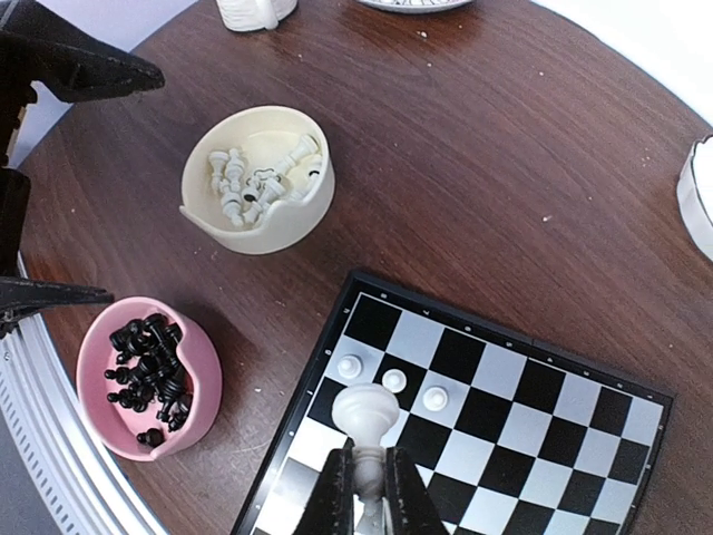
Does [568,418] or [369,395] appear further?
[568,418]

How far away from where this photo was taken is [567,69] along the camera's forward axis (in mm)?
343

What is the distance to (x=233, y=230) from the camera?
0.966ft

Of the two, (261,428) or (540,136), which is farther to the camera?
(540,136)

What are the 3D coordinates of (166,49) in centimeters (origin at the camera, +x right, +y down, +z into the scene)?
(-27.4, -30.1, 42.2)

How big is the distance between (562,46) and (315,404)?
461 mm

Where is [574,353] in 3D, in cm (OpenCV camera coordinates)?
(15.2, 6.4, 23.8)

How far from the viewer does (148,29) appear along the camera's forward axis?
1.455 ft

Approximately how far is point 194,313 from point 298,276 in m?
0.095

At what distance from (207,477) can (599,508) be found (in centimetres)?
29.9

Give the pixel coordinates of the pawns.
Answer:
(393, 380)

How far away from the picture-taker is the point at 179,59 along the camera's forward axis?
0.408 meters

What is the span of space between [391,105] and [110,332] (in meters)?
0.329

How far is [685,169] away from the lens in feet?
0.864

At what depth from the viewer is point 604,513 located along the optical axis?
0.639 feet

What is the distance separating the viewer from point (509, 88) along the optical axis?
1.106 feet

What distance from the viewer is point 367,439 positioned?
0.096 m

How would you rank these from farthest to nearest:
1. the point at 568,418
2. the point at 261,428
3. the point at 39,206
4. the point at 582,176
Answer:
1. the point at 39,206
2. the point at 582,176
3. the point at 261,428
4. the point at 568,418
